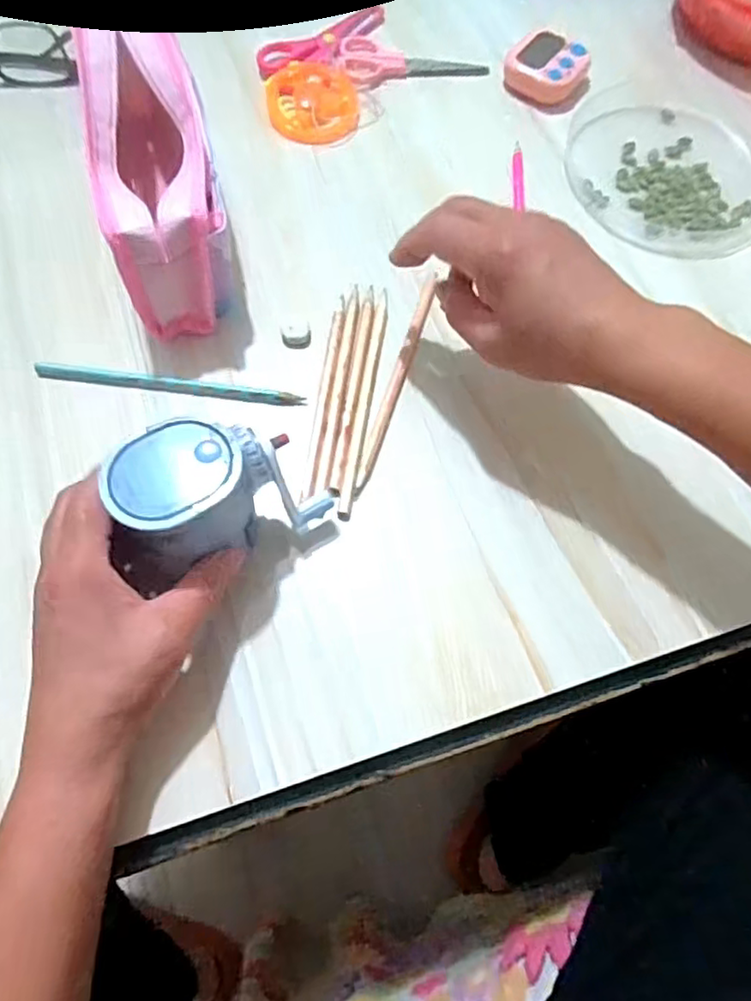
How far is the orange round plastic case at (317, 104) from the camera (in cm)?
47.8
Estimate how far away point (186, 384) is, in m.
0.377
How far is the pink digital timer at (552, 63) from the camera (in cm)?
49.8
